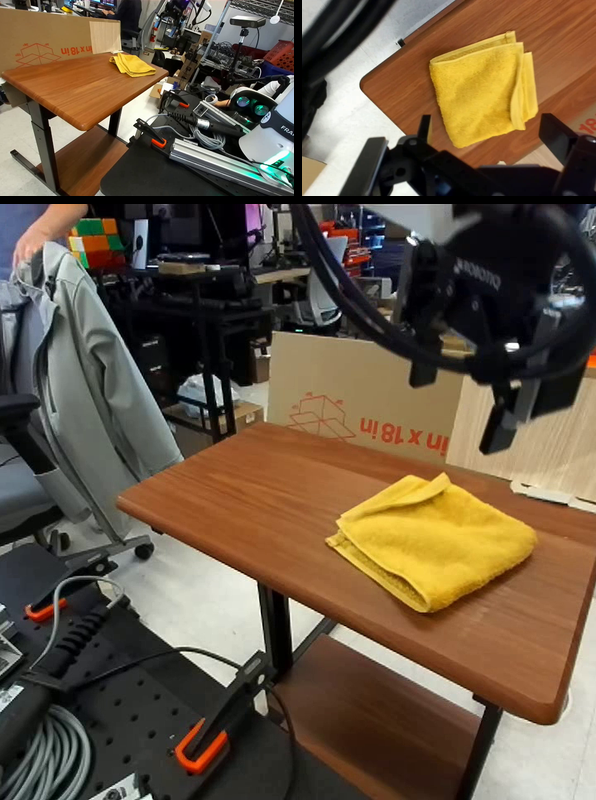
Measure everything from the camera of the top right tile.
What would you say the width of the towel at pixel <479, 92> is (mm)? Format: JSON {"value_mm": 175}
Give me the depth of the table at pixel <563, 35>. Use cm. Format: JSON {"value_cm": 35.3}
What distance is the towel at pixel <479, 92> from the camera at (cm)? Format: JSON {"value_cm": 34.3}
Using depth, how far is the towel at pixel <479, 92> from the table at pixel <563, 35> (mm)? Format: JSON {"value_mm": 182}
